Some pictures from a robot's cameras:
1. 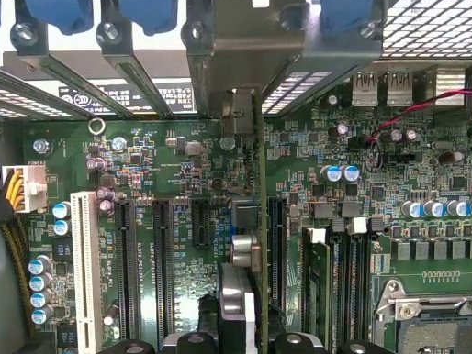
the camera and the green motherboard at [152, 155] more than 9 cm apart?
Yes.
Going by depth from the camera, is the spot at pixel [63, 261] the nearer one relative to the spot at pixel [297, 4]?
No.
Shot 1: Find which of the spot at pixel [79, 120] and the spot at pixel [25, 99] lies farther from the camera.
spot at pixel [79, 120]
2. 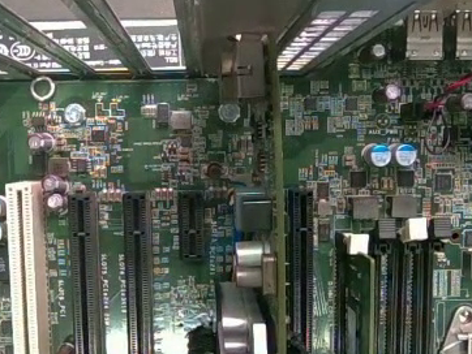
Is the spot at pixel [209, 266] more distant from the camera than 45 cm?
No.
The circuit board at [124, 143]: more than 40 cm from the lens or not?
No.
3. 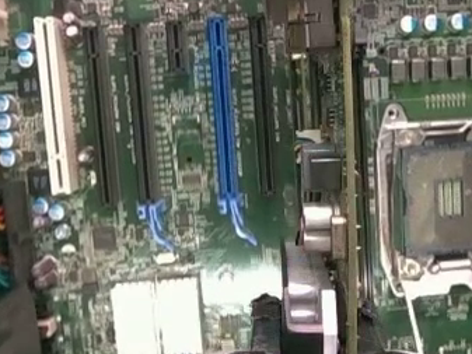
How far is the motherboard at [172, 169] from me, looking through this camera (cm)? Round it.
29
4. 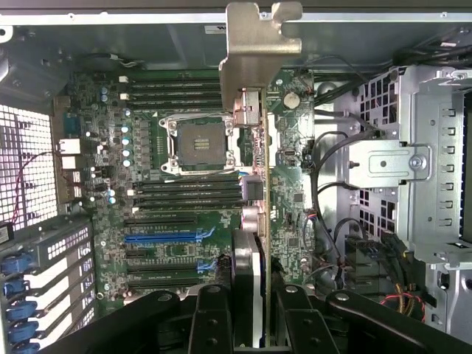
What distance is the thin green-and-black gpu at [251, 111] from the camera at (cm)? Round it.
13
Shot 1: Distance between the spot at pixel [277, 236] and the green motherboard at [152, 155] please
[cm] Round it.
8
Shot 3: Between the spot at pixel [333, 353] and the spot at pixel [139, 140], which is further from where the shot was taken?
spot at pixel [139, 140]
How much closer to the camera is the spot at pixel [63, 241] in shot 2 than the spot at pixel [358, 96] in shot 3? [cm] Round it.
8
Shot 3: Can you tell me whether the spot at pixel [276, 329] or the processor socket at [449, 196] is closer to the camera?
spot at pixel [276, 329]
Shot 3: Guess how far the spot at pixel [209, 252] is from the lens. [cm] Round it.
29
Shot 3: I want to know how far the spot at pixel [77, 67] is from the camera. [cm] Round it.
28
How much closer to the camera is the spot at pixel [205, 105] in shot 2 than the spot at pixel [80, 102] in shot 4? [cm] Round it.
16
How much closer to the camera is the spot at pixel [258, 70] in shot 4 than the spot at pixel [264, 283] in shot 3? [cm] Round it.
19
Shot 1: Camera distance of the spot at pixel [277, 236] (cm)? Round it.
19
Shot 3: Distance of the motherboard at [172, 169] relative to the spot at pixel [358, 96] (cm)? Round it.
10
